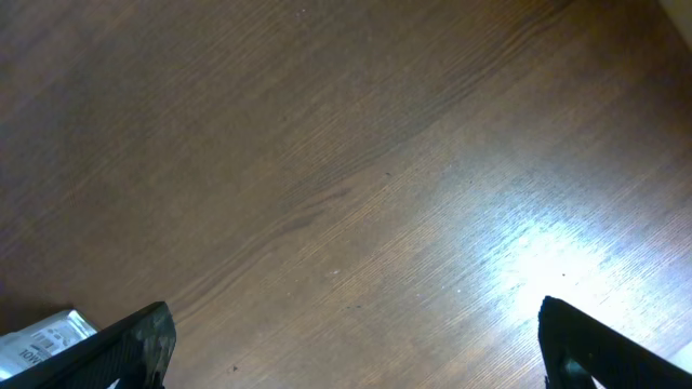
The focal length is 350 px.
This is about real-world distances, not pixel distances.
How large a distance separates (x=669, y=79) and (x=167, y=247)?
1.842 ft

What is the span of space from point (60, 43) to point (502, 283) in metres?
0.525

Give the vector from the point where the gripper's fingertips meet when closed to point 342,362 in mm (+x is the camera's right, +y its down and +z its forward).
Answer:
(-1, 152, 291)

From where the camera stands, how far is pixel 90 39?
0.350 metres

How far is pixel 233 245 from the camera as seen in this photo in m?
0.371

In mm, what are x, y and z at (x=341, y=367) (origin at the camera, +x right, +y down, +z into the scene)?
(-2, 193, 386)

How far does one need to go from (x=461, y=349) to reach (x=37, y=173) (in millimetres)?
490

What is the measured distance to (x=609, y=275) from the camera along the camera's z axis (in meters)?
0.386

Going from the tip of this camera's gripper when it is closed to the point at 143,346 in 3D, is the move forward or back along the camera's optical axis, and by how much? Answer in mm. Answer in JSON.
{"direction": "back", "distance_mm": 21}

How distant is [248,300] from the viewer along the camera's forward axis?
0.377 meters

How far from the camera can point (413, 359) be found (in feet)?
1.274

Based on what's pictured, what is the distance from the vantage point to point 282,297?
0.378 metres

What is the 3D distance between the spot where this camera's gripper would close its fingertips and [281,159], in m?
0.286

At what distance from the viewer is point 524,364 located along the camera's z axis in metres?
0.393

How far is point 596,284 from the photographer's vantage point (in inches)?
15.22

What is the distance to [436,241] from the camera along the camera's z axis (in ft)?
1.237

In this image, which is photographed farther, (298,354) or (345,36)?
(298,354)

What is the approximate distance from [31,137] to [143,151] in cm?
11.4

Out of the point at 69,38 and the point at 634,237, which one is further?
the point at 634,237

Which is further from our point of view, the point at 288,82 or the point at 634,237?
the point at 634,237

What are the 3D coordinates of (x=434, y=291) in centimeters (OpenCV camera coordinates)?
(9.9, 10.7, 38.2)

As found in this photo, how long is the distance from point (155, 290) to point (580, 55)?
513 mm

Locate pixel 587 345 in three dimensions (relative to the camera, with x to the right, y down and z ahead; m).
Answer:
(0.052, 0.032, 0.073)

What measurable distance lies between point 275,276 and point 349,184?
4.98 inches

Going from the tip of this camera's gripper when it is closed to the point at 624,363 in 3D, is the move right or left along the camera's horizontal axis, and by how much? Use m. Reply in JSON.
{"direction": "right", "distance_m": 0.052}
